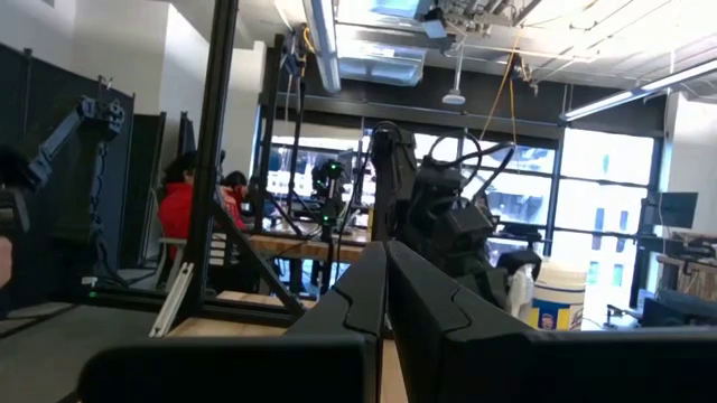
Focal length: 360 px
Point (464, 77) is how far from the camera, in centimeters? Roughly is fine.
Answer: The camera is 457 cm from point (464, 77).
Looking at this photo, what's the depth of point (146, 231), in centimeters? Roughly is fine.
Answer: 353 cm, roughly.
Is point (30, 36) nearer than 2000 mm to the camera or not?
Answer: nope
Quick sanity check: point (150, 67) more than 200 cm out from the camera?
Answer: yep
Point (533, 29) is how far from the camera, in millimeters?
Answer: Looks like 3644 mm.
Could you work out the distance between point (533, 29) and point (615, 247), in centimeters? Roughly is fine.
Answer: The distance is about 291 cm.
